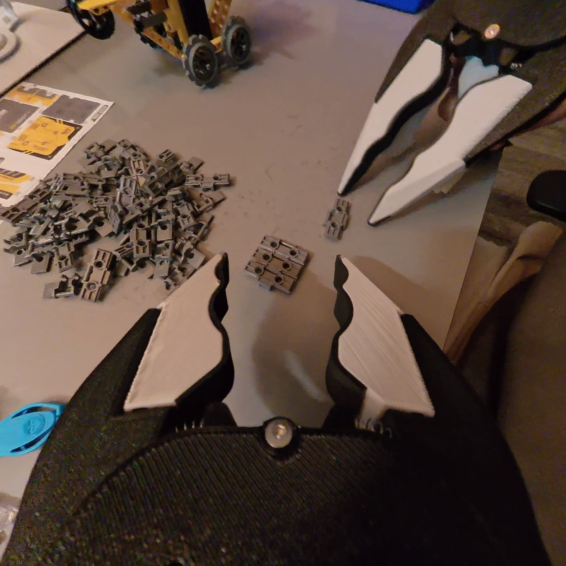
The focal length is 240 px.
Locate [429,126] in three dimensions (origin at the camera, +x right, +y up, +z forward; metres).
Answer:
(0.145, 0.154, 0.234)

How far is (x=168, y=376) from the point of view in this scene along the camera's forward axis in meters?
0.068

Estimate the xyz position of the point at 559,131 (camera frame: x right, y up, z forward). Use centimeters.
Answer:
(144.1, 78.9, 123.5)

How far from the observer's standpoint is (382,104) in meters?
0.169

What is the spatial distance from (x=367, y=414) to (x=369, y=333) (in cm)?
2.6

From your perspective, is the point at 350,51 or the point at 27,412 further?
the point at 350,51

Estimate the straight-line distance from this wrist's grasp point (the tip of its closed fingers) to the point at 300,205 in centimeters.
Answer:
7.3

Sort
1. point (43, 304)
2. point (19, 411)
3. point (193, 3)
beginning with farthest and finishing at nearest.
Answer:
1. point (193, 3)
2. point (43, 304)
3. point (19, 411)

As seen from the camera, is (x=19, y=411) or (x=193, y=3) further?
(x=193, y=3)

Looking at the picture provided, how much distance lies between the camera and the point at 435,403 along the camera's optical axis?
6.2 cm

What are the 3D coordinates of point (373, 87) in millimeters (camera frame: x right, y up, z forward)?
(99, 214, 259)

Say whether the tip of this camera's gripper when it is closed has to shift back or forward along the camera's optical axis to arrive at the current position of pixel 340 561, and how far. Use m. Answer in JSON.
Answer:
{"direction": "back", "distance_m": 0.116}

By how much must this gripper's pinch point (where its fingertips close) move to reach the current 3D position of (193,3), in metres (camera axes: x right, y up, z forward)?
(-0.087, 0.260, 0.080)

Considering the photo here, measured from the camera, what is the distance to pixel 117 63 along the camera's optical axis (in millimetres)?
286

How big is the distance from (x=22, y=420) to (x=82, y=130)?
0.863 feet

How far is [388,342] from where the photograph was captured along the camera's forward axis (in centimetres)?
7.9

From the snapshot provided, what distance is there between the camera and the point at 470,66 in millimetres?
152

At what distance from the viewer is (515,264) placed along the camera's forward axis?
27.3cm

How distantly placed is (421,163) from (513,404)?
0.153 m

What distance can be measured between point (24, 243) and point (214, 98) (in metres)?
0.224

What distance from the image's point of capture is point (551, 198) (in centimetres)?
30.9

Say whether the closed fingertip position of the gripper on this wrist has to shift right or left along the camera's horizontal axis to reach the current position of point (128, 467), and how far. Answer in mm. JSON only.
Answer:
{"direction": "left", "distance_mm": 31}

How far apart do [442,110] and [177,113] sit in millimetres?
250

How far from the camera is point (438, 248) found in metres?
0.184

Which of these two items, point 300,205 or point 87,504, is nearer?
point 87,504

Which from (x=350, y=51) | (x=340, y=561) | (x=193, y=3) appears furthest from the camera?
(x=350, y=51)
